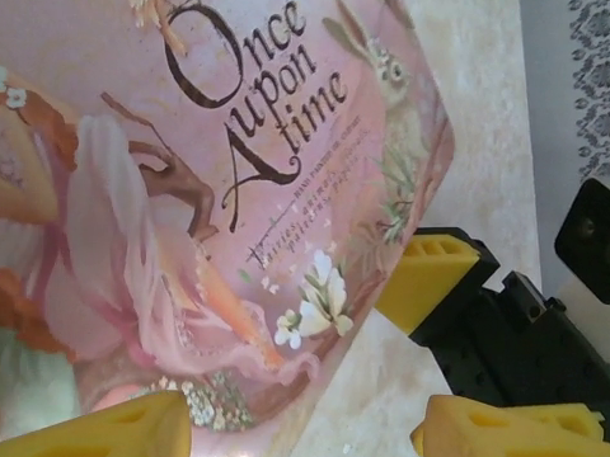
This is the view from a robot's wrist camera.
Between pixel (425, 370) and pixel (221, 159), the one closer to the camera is pixel (221, 159).
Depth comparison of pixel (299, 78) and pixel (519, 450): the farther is pixel (299, 78).
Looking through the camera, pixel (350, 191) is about 183 mm away.
